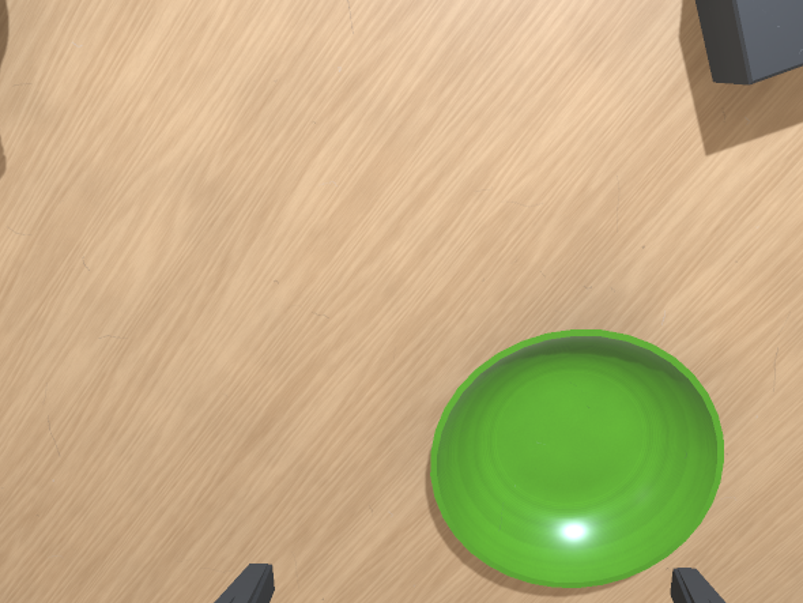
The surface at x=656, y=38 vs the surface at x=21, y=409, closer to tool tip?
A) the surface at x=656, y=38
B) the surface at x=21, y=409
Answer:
A)
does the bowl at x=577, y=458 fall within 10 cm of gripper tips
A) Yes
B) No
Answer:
B)
